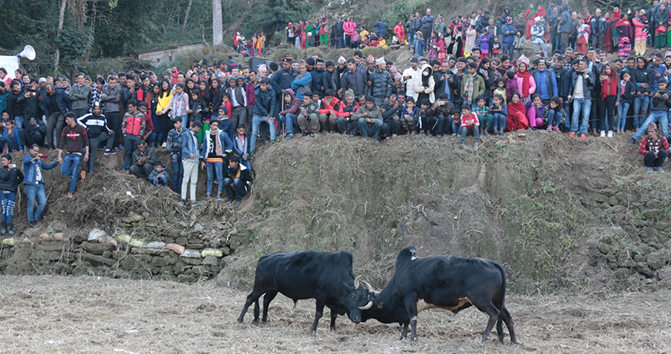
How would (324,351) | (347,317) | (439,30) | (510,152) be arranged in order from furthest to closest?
(439,30) → (510,152) → (347,317) → (324,351)

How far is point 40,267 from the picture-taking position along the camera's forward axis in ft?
48.9

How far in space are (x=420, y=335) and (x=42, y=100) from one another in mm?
11577

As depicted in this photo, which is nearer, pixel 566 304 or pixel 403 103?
pixel 566 304

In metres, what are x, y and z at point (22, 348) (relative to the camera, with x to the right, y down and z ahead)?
(-3.58, 1.98, 8.03)

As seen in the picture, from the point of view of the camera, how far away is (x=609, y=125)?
15.3 m

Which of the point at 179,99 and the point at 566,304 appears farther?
the point at 179,99

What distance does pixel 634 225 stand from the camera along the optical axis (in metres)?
13.0

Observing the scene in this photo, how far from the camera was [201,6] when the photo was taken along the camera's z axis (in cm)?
4117

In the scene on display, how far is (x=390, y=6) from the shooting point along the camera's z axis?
35.2m

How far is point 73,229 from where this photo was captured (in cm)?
1522

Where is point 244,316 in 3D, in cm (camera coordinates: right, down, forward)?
(-141, 217, 1071)

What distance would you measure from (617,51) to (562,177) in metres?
8.13

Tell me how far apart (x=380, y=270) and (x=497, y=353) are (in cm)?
491

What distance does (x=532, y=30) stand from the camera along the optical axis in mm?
20341

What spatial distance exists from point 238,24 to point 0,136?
23271 mm

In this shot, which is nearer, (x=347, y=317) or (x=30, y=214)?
(x=347, y=317)

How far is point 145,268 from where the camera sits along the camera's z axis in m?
14.4

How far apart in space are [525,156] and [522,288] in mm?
2958

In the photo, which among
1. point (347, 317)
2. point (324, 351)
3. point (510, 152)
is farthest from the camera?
point (510, 152)

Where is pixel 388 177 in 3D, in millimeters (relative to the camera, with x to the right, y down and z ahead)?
(1105, 19, 14369)

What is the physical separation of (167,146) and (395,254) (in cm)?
618

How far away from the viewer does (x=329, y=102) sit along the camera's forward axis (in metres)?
15.7
